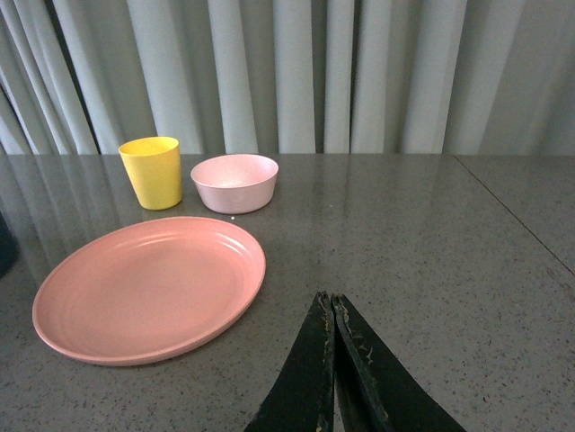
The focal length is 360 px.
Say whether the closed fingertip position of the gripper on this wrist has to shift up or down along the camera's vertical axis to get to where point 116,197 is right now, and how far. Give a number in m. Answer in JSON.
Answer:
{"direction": "up", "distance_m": 0.057}

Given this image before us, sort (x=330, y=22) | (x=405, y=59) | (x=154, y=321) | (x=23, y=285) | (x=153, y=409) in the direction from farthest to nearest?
(x=405, y=59) > (x=330, y=22) > (x=23, y=285) > (x=154, y=321) > (x=153, y=409)

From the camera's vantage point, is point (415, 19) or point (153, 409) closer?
point (153, 409)

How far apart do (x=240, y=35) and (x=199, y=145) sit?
0.716ft

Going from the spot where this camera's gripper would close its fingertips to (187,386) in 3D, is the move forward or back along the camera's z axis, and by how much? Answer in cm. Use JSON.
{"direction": "forward", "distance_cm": 15.9}

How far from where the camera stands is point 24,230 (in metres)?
0.458

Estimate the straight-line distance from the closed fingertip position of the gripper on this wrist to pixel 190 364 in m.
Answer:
0.214

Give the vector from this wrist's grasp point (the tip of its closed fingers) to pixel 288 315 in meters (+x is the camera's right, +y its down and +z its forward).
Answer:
(-0.007, 0.063, 0.221)

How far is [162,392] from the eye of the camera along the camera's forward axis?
25.6 cm

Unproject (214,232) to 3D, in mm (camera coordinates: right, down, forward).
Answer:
(-85, 14, 411)

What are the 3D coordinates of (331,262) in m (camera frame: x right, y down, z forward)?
(0.048, 0.046, 0.390)

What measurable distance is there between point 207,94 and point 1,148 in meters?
0.445

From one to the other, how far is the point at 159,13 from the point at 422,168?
1.656 ft

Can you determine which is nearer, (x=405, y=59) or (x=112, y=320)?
(x=112, y=320)

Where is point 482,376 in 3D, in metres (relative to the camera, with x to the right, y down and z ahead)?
(0.145, 0.116, 0.263)

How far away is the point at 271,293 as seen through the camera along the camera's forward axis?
1.139ft

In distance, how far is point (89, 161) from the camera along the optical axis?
0.674 m

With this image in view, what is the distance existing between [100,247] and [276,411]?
38.0 centimetres

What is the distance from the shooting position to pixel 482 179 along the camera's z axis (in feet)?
1.904

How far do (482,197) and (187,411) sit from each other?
0.484 metres

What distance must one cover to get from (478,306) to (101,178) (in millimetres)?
581

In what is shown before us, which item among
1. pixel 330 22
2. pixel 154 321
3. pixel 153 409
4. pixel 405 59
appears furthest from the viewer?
pixel 405 59

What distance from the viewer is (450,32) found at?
1.901 feet

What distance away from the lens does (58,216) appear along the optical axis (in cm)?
49.0

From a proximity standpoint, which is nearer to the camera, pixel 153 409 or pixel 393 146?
pixel 153 409

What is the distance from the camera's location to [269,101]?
0.676 metres

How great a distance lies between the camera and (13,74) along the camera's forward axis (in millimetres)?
635
